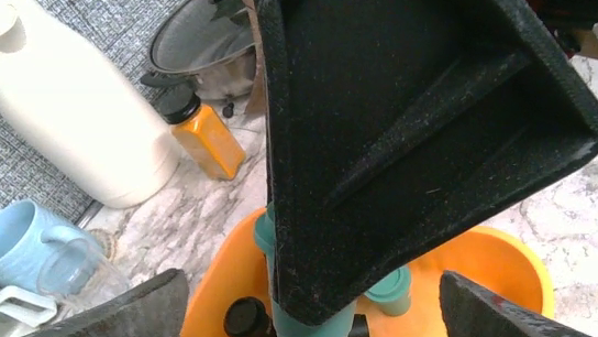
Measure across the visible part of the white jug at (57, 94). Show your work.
True span ~ 12.4 cm
Endpoints: (22, 136), (97, 48)
Span in the image = sqrt((97 - 22)**2 + (136 - 48)**2) = 116 px
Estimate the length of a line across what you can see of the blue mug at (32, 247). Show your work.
True span ~ 8.3 cm
Endpoints: (10, 284), (53, 214)
Span in the image = sqrt((53 - 10)**2 + (284 - 214)**2) = 82 px
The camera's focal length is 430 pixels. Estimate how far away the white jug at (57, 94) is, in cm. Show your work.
Depth = focal length * true span / span in the image = 430 * 12.4 / 116 = 46.0 cm
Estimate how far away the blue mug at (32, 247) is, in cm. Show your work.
Depth = focal length * true span / span in the image = 430 * 8.3 / 82 = 43.5 cm
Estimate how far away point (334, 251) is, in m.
0.101
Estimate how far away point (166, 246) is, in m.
0.485
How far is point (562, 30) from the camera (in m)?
0.080
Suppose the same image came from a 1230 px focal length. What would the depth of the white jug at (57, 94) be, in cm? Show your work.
Depth = focal length * true span / span in the image = 1230 * 12.4 / 116 = 131.5 cm
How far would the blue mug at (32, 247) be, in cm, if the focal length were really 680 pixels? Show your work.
Depth = focal length * true span / span in the image = 680 * 8.3 / 82 = 68.8 cm
